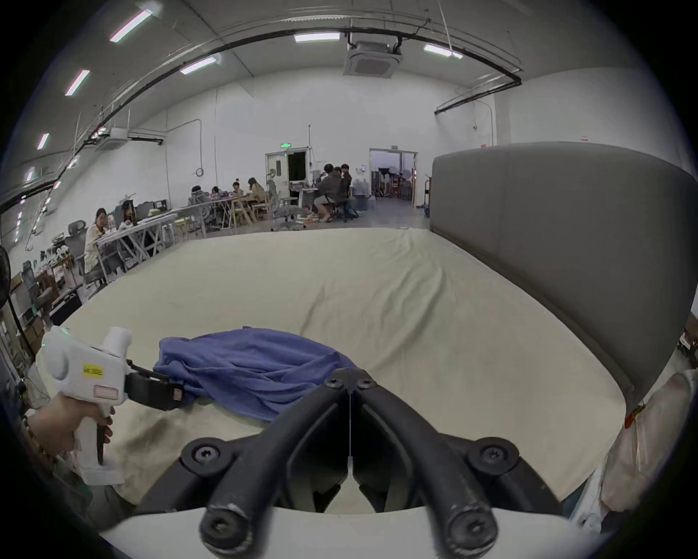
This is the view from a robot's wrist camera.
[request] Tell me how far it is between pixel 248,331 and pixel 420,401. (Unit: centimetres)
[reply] 32.3 centimetres
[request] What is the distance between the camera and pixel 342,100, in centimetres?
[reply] 518.8 centimetres
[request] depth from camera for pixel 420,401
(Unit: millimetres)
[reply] 267 millimetres
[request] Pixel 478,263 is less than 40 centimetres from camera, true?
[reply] nope
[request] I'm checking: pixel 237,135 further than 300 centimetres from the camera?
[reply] yep
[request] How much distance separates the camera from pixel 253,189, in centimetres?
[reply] 486.8 centimetres
